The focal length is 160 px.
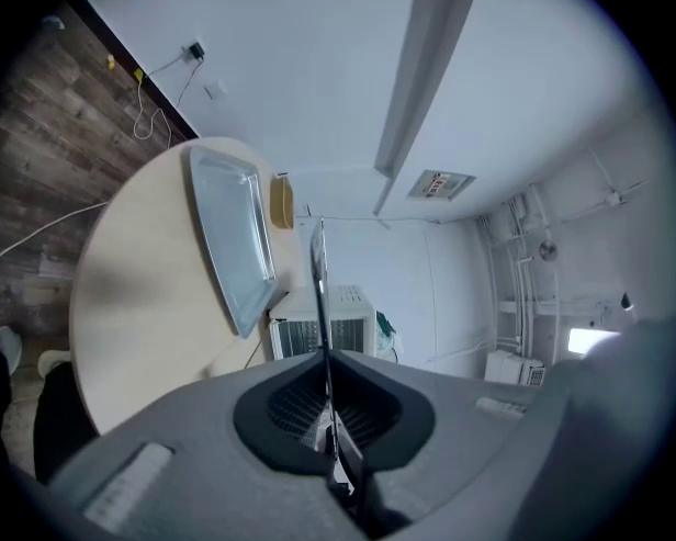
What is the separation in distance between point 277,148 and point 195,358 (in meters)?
1.332

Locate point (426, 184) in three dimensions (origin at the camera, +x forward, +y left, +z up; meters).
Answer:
(1.337, -0.818, 0.783)

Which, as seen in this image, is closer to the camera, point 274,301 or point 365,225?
point 274,301

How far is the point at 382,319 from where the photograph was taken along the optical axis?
540 mm

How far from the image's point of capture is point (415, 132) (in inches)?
31.61

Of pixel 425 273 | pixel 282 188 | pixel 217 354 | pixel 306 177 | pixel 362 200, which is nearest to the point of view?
pixel 217 354

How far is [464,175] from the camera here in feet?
3.792

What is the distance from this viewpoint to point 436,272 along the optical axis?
1.950 metres

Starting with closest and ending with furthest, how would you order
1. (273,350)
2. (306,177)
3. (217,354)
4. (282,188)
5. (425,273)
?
(217,354) < (273,350) < (282,188) < (306,177) < (425,273)

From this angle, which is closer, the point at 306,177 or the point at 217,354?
the point at 217,354

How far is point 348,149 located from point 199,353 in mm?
1400

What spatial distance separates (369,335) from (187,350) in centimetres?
35.1

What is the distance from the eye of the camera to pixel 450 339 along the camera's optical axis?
1845 millimetres

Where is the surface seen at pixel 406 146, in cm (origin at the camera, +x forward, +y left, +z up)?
(95.3, -48.4, 85.6)

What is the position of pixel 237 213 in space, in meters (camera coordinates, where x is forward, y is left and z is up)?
(0.286, 0.198, 0.114)

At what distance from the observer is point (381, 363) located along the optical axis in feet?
0.276

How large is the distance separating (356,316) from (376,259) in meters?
1.632

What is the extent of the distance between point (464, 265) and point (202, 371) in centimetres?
262.8

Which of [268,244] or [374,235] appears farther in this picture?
[374,235]

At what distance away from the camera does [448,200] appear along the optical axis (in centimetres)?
157.4

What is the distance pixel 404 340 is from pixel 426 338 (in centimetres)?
29.8

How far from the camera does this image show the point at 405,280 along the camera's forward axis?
192.1 centimetres

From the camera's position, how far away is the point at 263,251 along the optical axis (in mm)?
396
